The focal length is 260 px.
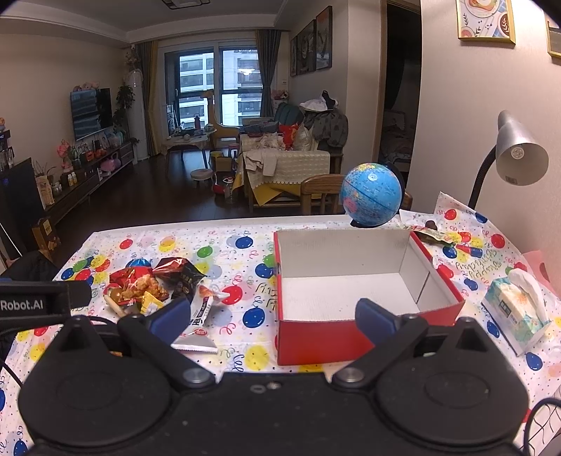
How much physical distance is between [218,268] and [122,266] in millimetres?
240

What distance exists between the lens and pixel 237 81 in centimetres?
420.1

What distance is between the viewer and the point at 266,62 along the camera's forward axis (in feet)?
12.868

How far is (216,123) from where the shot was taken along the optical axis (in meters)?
4.302

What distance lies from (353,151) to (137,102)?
3.835 metres

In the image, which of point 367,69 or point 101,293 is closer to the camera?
point 101,293

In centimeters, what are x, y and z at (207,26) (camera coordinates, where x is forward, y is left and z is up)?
(313.9, 112.5, 353.0)

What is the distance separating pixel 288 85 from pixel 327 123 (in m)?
2.817

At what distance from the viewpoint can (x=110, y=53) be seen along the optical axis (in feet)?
9.331

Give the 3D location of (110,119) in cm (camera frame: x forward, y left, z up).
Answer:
(332.2, 269.1, 196.2)

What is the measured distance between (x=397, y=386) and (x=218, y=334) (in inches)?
15.37

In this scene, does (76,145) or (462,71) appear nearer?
(462,71)

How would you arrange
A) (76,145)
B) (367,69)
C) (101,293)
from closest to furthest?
(101,293) < (367,69) < (76,145)

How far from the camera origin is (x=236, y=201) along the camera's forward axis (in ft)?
8.401

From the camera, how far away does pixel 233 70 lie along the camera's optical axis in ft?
13.377

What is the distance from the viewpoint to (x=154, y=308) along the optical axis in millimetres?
406

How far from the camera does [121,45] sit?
9.821ft
